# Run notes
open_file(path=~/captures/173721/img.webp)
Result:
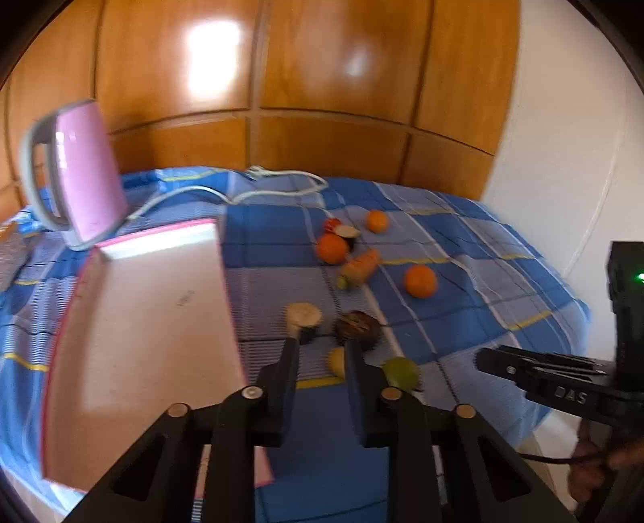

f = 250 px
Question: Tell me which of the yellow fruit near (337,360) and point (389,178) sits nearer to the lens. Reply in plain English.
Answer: The yellow fruit near (337,360), it seems.

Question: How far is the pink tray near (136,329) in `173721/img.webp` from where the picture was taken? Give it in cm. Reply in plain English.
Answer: Around 18.5 cm.

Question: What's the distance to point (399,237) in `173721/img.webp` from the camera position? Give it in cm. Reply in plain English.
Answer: Roughly 38.1 cm from the viewpoint.

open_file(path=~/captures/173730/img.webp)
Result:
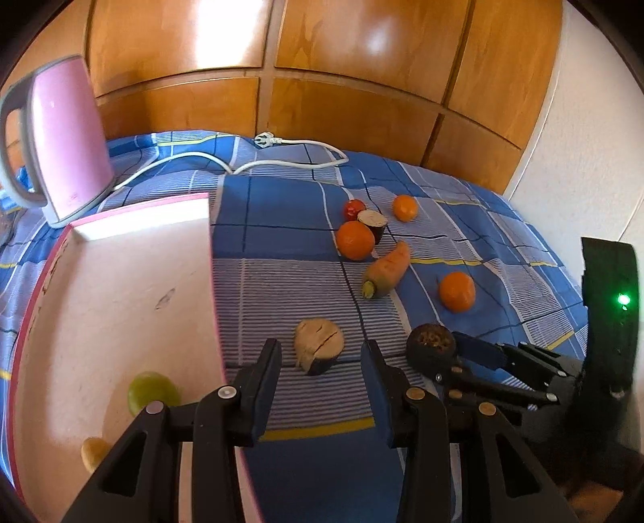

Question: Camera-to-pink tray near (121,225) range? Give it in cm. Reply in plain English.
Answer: The depth is 19.7 cm.

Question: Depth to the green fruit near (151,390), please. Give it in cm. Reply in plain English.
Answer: The green fruit near (151,390) sits about 9.7 cm away.

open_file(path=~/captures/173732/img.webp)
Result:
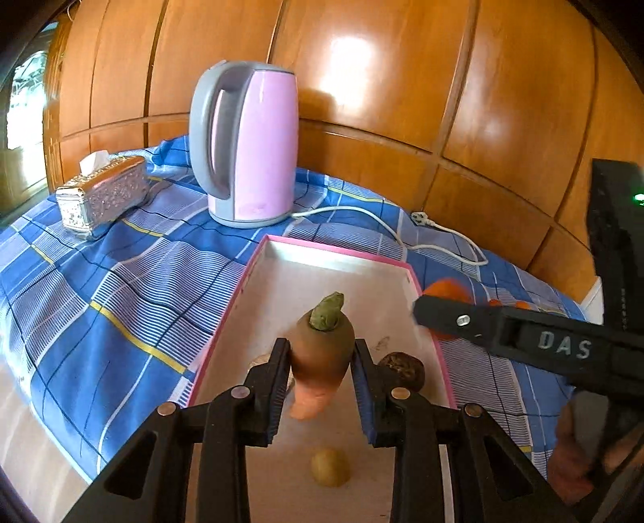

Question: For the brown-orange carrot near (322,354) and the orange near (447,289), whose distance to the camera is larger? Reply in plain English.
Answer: The orange is further away.

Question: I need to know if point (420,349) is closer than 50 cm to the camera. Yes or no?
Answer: yes

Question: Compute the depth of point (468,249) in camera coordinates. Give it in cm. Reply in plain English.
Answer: Close to 43.1 cm.

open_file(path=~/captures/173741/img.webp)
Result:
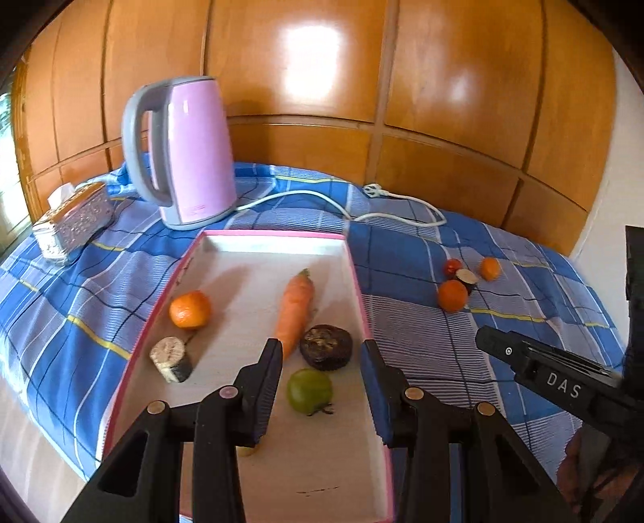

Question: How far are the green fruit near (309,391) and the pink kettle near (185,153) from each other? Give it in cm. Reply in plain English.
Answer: Roughly 33.0 cm.

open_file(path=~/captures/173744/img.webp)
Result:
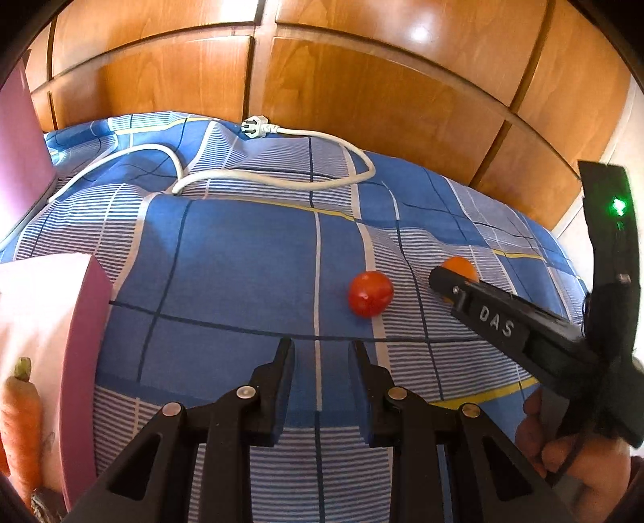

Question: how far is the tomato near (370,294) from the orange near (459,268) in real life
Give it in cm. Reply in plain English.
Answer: Estimated: 8.0 cm.

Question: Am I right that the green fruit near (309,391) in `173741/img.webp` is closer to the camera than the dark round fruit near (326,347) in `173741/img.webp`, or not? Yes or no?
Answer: yes

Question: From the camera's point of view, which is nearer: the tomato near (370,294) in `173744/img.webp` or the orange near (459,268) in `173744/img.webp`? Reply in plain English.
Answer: That's the tomato.

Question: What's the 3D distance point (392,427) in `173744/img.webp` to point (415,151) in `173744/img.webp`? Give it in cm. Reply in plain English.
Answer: Approximately 36.6 cm.

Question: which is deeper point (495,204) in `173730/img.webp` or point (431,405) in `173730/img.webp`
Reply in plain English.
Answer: Point (495,204) in `173730/img.webp` is the farther one.

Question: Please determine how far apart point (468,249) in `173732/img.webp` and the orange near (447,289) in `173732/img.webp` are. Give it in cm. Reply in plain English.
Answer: Best guess: 37.6 cm.

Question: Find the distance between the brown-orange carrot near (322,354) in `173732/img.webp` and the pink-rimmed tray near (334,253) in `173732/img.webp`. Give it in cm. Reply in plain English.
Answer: 20.7 cm

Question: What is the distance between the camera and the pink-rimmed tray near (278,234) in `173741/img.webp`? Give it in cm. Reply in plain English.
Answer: Roughly 29.8 cm from the viewpoint.

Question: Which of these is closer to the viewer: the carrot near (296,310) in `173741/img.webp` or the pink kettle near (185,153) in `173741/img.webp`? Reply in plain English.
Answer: The carrot is in front.

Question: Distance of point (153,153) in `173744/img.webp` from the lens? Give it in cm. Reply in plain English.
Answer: 21.2 cm or so.

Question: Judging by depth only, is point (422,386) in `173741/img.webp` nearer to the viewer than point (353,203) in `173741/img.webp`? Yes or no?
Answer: yes

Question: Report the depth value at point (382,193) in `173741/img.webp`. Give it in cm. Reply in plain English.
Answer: Looks like 48.7 cm.

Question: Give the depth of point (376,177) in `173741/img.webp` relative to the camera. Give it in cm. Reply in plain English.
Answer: Close to 49.2 cm.

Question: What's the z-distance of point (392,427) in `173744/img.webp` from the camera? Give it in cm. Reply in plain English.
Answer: Roughly 6.6 cm.

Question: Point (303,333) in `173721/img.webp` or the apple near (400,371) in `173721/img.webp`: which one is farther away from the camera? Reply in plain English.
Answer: Point (303,333) in `173721/img.webp`.

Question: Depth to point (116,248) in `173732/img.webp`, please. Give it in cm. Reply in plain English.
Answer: Roughly 25.9 cm.

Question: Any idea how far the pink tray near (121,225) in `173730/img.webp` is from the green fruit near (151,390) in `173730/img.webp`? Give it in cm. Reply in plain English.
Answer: roughly 19.8 cm

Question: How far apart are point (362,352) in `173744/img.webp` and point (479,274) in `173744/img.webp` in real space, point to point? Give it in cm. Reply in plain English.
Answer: Roughly 17.2 cm in a straight line.

